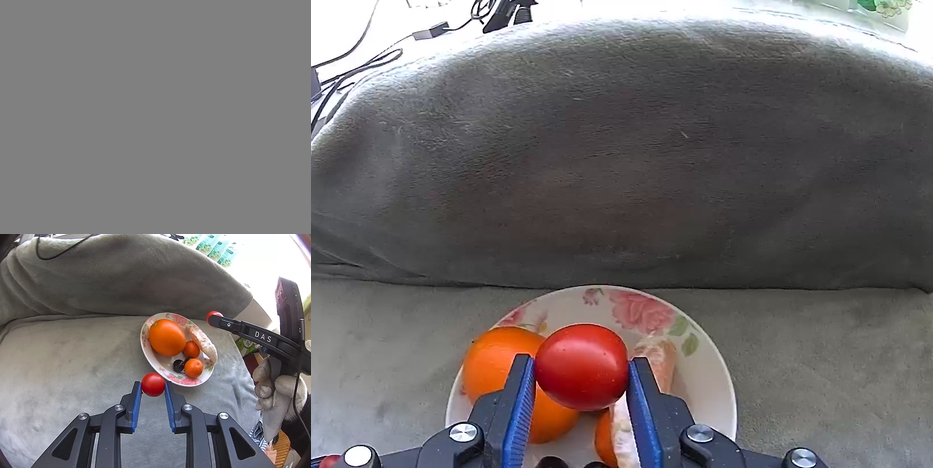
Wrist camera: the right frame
Operator: Compute the depth of the larger red tomato at (582, 367) in camera coordinates. Use cm. Say it as you would aloud.
Robot: eleven centimetres
Operator: Tell me the width of the larger red tomato at (582, 367) in the real world. Use cm. Say it as you would aloud.
Robot: three centimetres
Operator: At what distance from the camera does the grey back cushion at (632, 155) appear? Use cm. Say it as you would aloud.
Robot: eighteen centimetres
